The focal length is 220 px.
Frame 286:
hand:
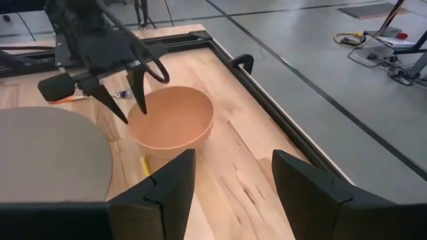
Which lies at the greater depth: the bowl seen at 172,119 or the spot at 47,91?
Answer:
The bowl seen at 172,119.
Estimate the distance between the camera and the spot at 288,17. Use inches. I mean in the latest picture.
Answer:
Roughly 130.0 inches.
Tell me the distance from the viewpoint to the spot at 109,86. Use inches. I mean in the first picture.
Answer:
Roughly 20.7 inches.
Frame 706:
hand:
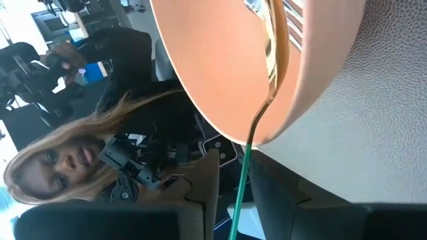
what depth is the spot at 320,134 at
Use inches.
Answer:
Roughly 6.8 inches.
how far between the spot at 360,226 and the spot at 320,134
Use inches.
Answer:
Roughly 5.8 inches.
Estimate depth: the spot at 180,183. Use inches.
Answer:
Roughly 2.7 inches.
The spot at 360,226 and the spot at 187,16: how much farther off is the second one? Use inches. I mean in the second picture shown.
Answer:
Roughly 5.7 inches.
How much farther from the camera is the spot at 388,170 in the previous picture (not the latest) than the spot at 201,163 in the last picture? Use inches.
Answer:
54.0 inches.
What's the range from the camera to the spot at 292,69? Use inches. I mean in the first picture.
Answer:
Roughly 89.6 inches.
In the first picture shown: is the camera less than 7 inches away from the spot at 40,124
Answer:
No.
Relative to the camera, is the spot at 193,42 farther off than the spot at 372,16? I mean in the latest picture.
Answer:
Yes.
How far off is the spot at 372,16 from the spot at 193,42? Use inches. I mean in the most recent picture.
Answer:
Roughly 4.9 inches.
